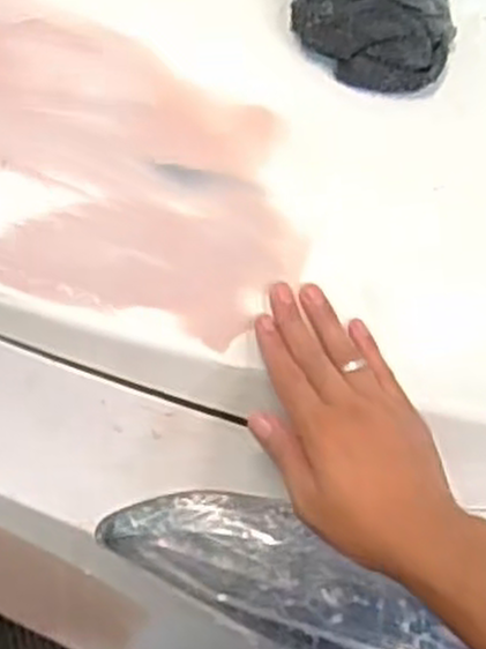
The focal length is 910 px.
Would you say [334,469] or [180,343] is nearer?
[334,469]

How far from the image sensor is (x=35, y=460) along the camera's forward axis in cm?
61.6

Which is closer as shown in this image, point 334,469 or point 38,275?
point 334,469

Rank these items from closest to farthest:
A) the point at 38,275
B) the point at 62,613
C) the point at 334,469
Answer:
the point at 334,469
the point at 38,275
the point at 62,613

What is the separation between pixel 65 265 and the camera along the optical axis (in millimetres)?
583

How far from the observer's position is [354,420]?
20.98 inches

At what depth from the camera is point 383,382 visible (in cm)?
56.5

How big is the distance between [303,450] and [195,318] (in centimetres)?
11.3

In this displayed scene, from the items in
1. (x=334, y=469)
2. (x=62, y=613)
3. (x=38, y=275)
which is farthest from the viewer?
(x=62, y=613)

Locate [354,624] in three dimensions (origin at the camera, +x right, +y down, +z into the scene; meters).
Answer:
(0.075, 0.201, 0.627)

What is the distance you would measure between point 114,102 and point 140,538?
0.298 meters

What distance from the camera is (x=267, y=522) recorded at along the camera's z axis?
2.042 ft

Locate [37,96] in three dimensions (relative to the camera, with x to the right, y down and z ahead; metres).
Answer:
(-0.137, -0.152, 0.596)

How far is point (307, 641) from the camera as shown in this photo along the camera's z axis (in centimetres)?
64.5

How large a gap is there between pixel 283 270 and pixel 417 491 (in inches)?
6.69

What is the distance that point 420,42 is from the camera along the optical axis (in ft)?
1.996

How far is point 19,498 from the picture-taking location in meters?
0.631

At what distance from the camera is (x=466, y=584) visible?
457 mm

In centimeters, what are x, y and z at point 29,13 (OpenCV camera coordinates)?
(-15.0, -21.8, 62.0)

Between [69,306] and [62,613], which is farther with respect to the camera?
[62,613]

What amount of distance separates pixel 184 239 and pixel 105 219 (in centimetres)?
5.3

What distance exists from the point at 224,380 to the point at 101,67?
226 mm

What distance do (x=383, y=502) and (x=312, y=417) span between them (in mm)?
71
